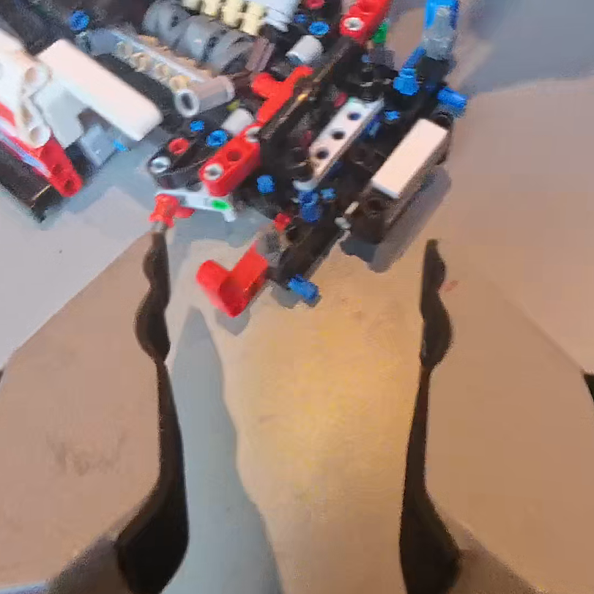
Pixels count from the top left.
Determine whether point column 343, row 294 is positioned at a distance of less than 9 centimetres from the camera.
no

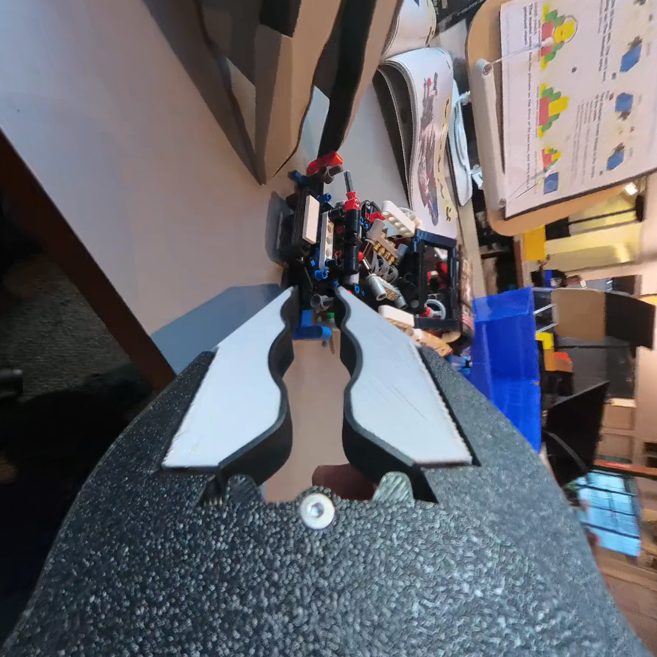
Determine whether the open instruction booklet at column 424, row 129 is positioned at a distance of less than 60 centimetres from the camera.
yes

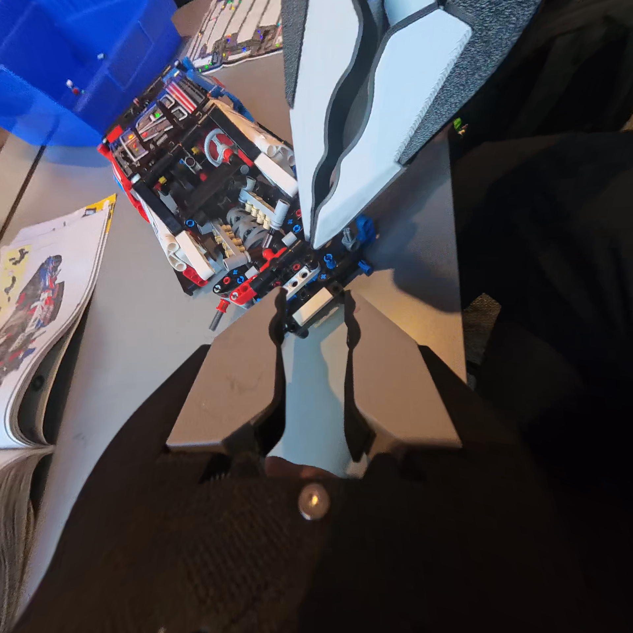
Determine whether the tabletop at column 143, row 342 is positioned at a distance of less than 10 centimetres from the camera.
no

